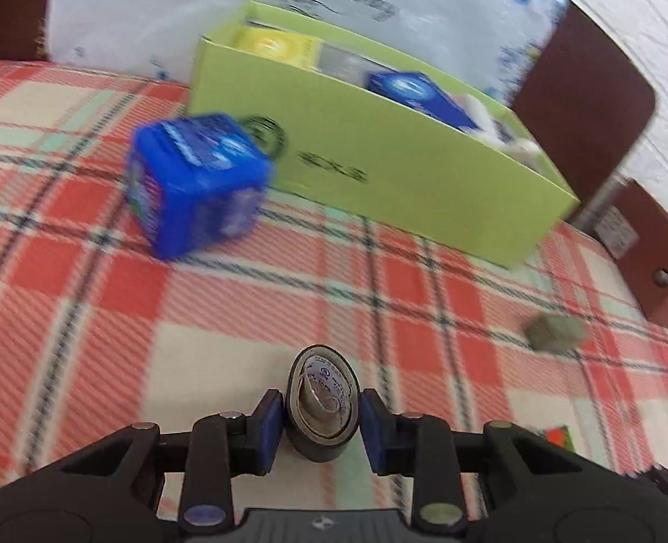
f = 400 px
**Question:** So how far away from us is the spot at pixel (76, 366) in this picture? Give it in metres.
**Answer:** approximately 0.137m

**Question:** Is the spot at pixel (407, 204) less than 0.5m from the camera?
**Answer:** yes

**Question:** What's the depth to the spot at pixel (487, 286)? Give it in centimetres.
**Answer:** approximately 29.3cm

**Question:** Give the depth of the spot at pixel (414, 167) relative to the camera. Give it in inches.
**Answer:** approximately 9.8in

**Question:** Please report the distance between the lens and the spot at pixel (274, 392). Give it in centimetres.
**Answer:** approximately 13.1cm

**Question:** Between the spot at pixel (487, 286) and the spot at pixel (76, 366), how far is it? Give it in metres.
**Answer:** approximately 0.275m

